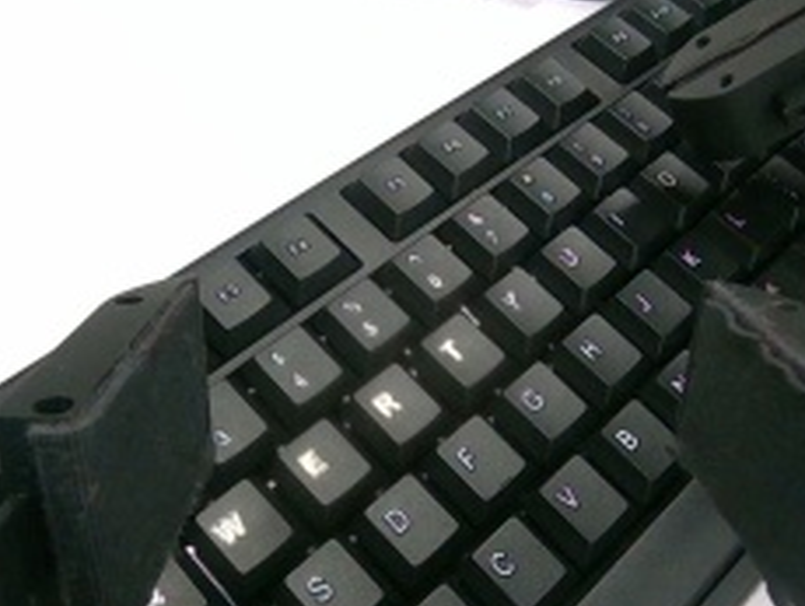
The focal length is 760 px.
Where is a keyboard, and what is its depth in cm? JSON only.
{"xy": [453, 583], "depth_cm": 13.8}
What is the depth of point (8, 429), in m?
0.075
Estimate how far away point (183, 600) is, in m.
0.129
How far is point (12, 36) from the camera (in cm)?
21.5
